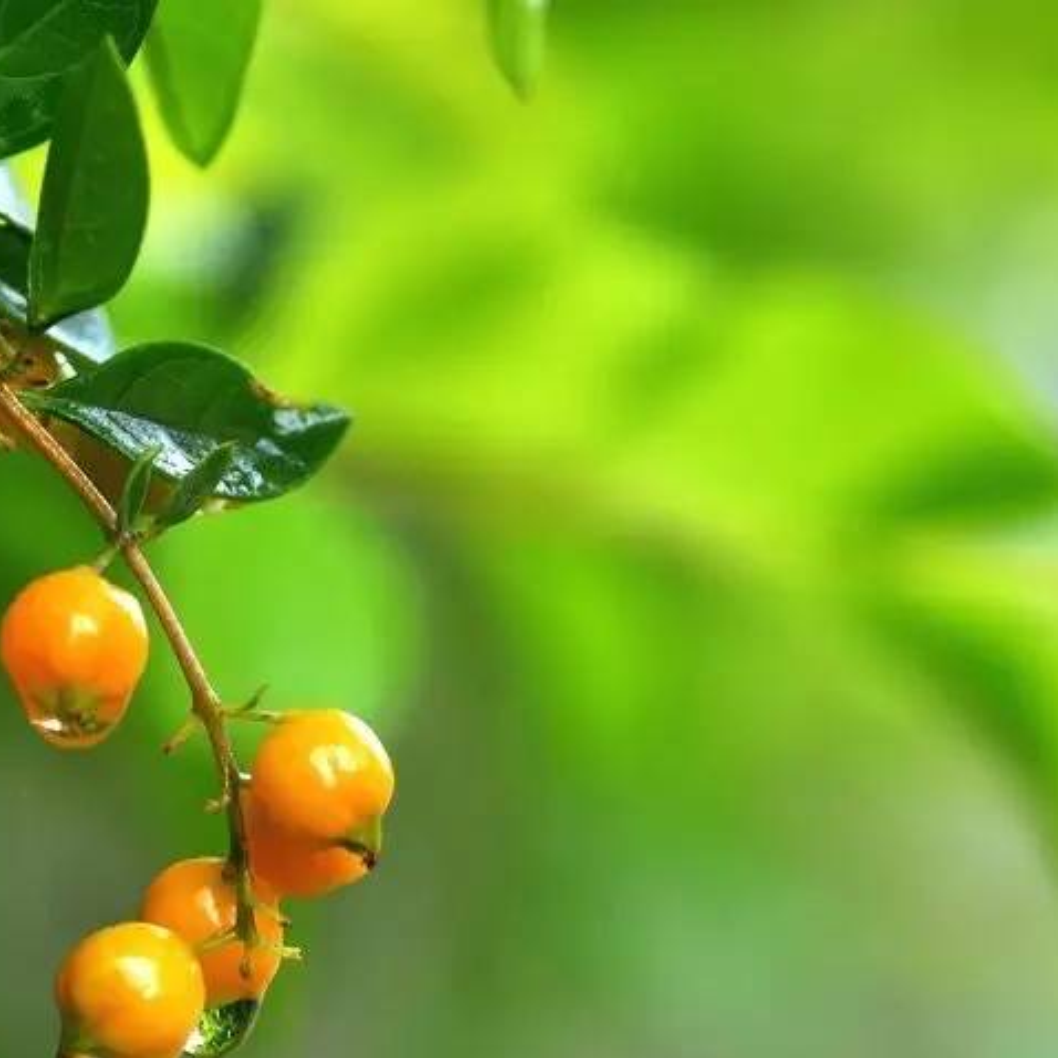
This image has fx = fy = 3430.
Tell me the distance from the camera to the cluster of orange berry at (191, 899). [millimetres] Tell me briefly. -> Close to 240 mm.
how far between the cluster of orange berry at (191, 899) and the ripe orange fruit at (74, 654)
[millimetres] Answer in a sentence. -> I get 24 mm.
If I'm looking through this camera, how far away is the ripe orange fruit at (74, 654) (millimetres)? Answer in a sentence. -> It's 225 mm away.
